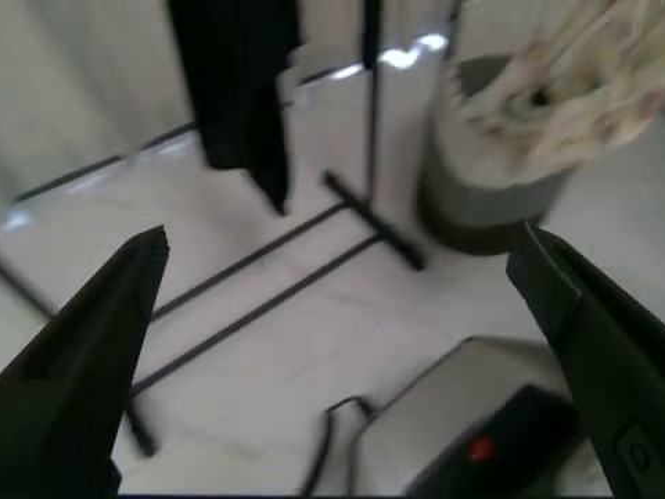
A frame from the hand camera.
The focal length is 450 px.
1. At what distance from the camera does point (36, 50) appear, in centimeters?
107.3 cm
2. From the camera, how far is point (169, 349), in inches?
38.6 in
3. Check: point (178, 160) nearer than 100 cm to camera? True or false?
false
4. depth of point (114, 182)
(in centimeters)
132.3 cm
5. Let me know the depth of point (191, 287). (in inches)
42.5 in
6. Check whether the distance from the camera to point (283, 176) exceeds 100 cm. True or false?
false
